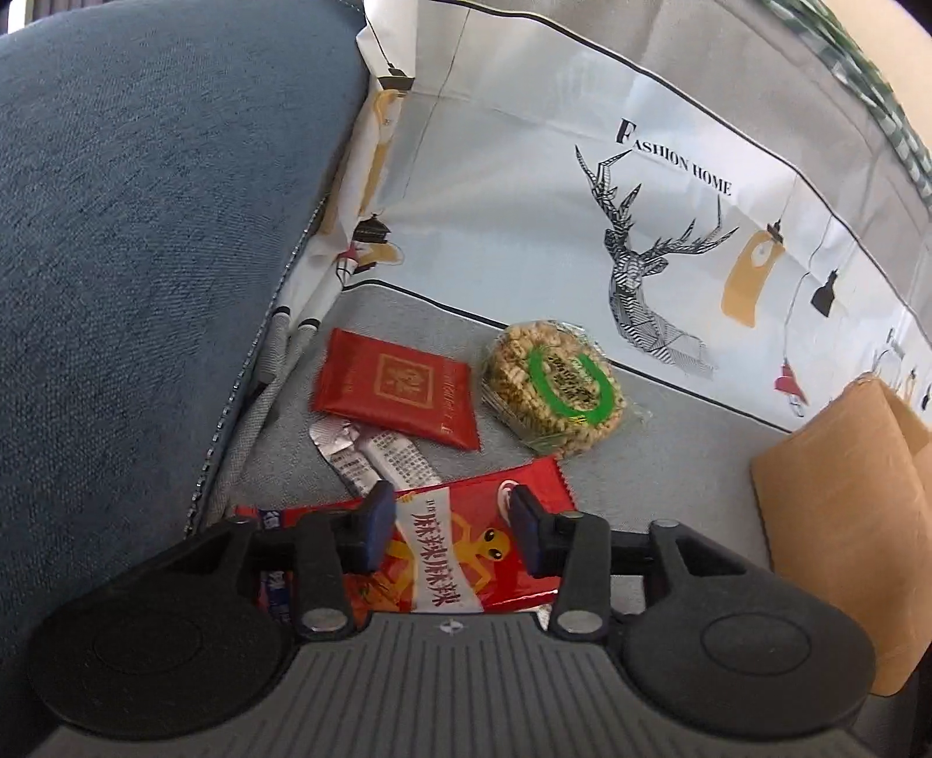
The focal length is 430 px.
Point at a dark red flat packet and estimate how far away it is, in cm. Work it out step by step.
Pixel: (396, 388)
Edges: (321, 368), (473, 408)
Apparent size = √((473 − 321)² + (408 − 368)²) = 157 px
Physical size ≈ 7.9 cm
Distance = focal length × physical size / apparent size = 430 × 7.9 / 157 = 21.6 cm
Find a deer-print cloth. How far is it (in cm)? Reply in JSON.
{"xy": [641, 234], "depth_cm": 34.8}
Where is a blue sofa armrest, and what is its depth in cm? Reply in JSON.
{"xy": [146, 234], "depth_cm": 7.5}
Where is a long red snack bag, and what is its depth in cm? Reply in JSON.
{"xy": [461, 548], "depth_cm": 15.5}
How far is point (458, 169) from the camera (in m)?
0.317
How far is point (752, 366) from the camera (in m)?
0.385
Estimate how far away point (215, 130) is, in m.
0.096
